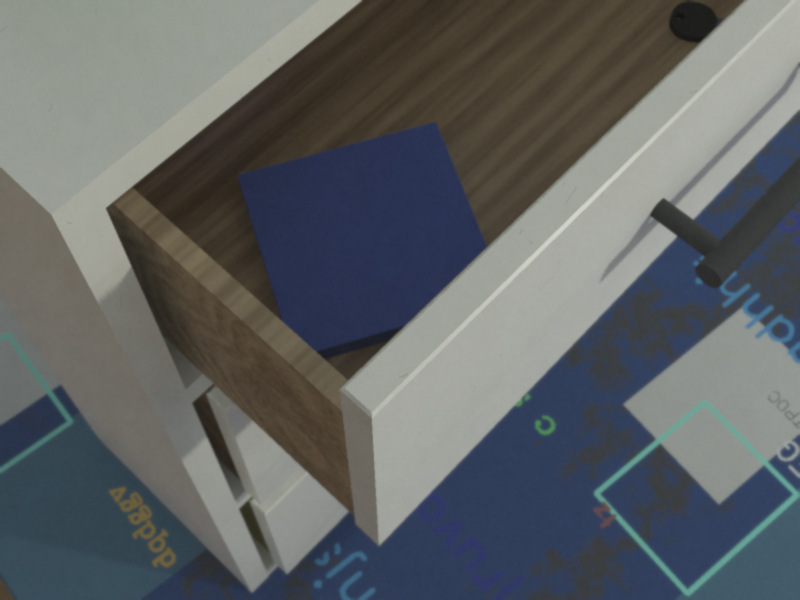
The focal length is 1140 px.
the point at [245, 540] depth beyond the tile at [361, 236]:
179 mm
the point at [38, 474] depth beyond the point at [317, 329]:
320 mm
the point at [77, 360] camera range:
523 mm
viewer distance to the point at [299, 520]:
660 mm
the point at [392, 391] z distance from camera:
303 mm
the point at [763, 504] depth (from camera):
759 mm
